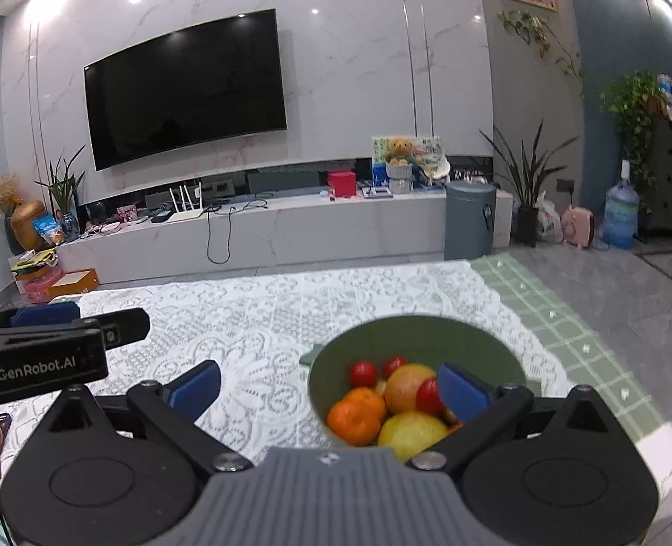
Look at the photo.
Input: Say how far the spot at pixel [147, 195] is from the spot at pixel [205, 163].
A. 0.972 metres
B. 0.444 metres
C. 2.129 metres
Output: B
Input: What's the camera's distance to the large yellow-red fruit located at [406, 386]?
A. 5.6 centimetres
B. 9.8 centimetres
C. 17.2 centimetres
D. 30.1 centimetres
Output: D
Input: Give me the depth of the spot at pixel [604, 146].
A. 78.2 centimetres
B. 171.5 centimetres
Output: B
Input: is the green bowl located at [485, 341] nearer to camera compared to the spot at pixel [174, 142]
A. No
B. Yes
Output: B
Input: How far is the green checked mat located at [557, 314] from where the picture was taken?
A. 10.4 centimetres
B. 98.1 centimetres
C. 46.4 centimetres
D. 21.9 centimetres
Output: C
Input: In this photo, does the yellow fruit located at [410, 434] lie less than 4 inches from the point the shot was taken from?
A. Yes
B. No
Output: B
